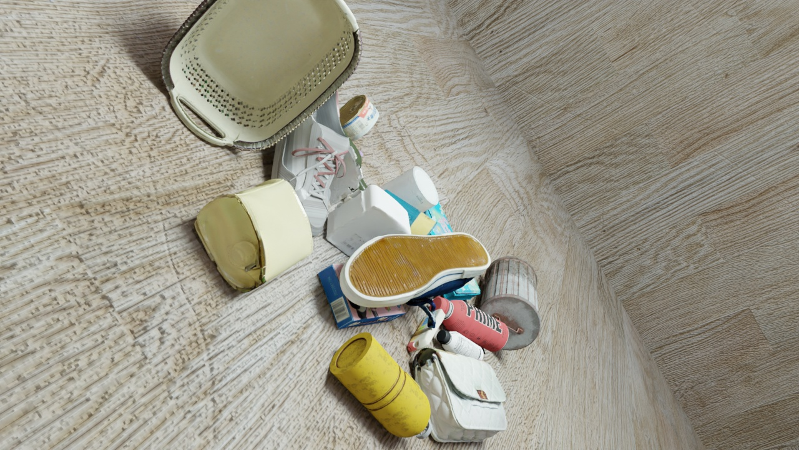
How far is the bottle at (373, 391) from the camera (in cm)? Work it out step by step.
Edges: (341, 345), (424, 431)
Actual size across the line of sight ≈ 15.8 cm
Size in pixels = √((424 - 341)² + (431 - 345)²) = 120 px
Focal length ≈ 570 px
Depth = focal length × actual size / size in pixels = 570 × 15.8 / 120 = 75.0 cm
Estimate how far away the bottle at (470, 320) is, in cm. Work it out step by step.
Edges: (433, 301), (508, 339)
Actual size across the line of sight ≈ 15.8 cm
Size in pixels = √((508 - 433)² + (339 - 301)²) = 84 px
Depth = focal length × actual size / size in pixels = 570 × 15.8 / 84 = 107.2 cm
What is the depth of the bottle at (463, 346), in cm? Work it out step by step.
Edges: (436, 337), (483, 350)
Actual size across the line of sight ≈ 9.0 cm
Size in pixels = √((483 - 436)² + (350 - 337)²) = 49 px
Depth = focal length × actual size / size in pixels = 570 × 9.0 / 49 = 104.7 cm
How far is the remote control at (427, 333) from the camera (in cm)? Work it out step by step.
Edges: (438, 309), (410, 353)
Actual size across the line of sight ≈ 8.9 cm
Size in pixels = √((438 - 410)² + (353 - 309)²) = 52 px
Depth = focal length × actual size / size in pixels = 570 × 8.9 / 52 = 97.6 cm
